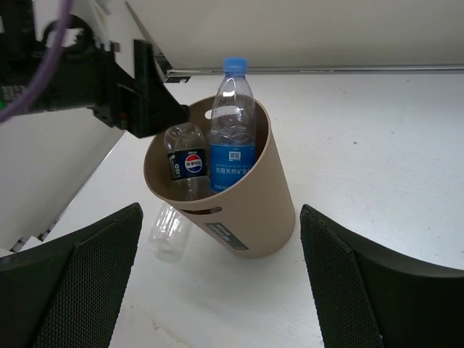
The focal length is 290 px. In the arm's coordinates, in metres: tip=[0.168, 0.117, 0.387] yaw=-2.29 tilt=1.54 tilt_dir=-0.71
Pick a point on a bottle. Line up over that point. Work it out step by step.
Bottle: at (233, 139)
Where the gripper would land: (319, 329)
Error right in the picture ≈ -0.045 m
Error up in the picture ≈ 0.193 m
Picture right, in the arm's axes = (cos(yaw), sin(yaw)) = (cos(-2.29), sin(-2.29)) = (-0.659, -0.752)
Picture up, in the arm's axes = (-sin(yaw), cos(yaw)) = (0.752, -0.659)
Move = error right × picture right + error up × picture up = -0.045 × (-0.659, -0.752) + 0.193 × (0.752, -0.659) = (0.175, -0.093) m
Goal = tip + move = (0.168, 0.117) + (0.175, -0.093) = (0.343, 0.024) m
Distance to move = √(0.175² + (-0.093)²) = 0.198 m
Lined up before the move (within 0.02 m)? 0.198 ≥ 0.02, so no
